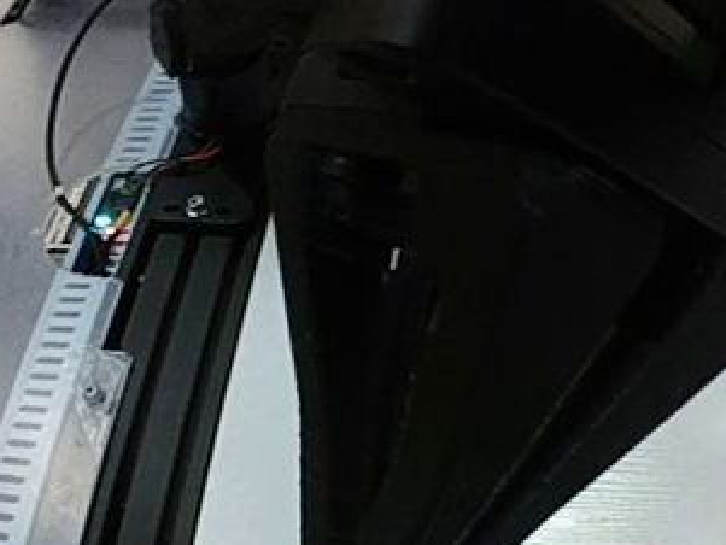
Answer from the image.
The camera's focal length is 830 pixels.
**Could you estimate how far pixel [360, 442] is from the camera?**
Roughly 4.7 in from the viewpoint.

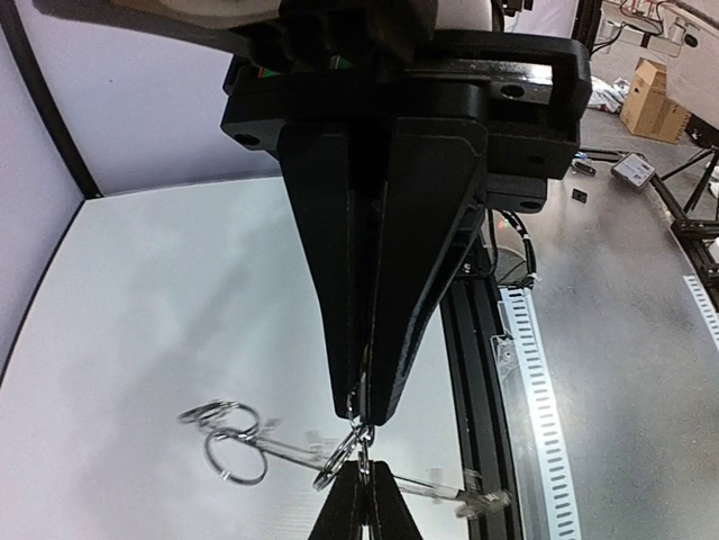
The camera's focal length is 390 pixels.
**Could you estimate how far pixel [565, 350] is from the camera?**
Roughly 17.6 in from the viewpoint.

